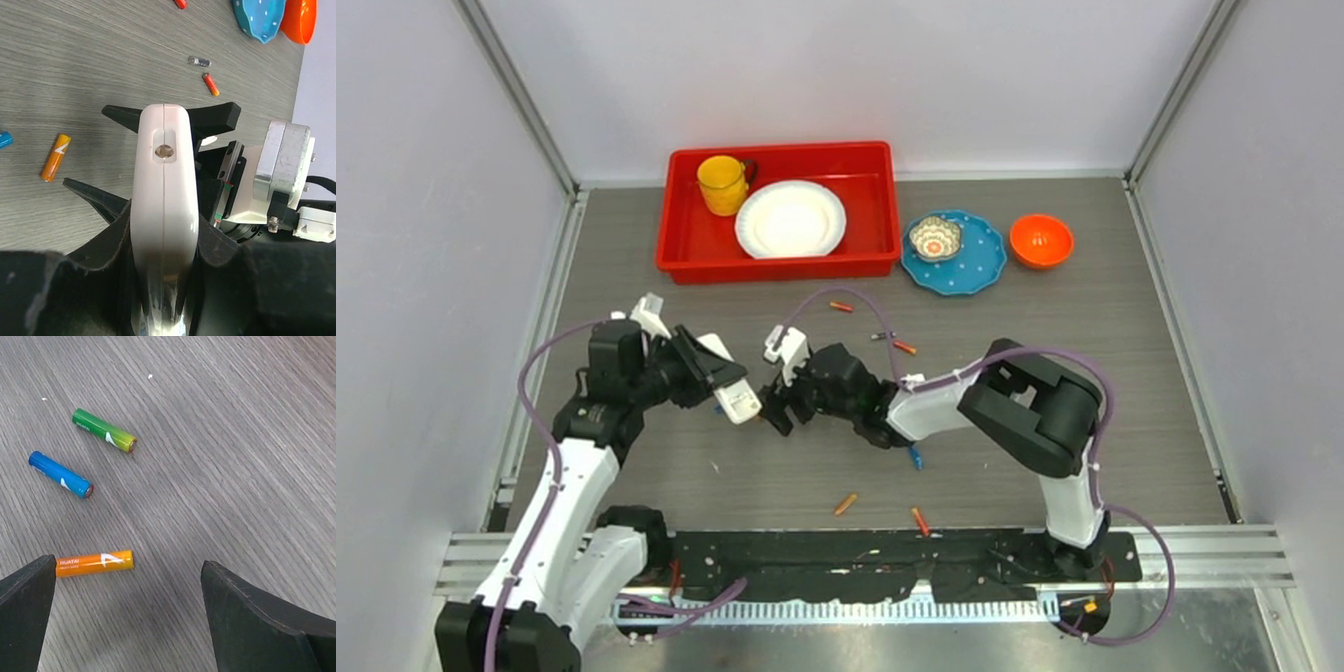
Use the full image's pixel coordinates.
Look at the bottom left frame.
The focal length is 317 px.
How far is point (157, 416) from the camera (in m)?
0.20
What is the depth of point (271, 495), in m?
0.18
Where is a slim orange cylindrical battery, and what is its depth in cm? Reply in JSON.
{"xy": [94, 563], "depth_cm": 16.7}
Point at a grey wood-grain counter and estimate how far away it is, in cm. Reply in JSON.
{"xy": [261, 456], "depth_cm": 18.8}
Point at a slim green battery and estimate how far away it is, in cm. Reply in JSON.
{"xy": [104, 429], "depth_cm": 19.0}
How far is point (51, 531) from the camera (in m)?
0.18
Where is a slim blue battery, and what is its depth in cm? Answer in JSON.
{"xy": [60, 474], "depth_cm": 18.3}
